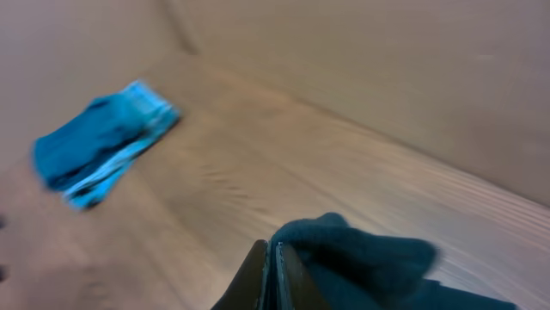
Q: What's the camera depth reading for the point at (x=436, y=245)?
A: 405 millimeters
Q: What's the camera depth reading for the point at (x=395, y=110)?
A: 482 millimeters
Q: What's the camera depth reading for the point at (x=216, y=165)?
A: 589 millimeters
